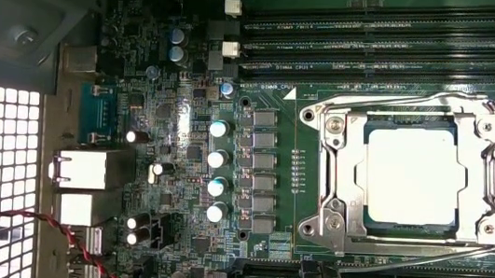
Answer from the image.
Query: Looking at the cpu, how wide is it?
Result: Close to 4.4cm.
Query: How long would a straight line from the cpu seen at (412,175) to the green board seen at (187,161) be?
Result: I'd say 10.9cm.
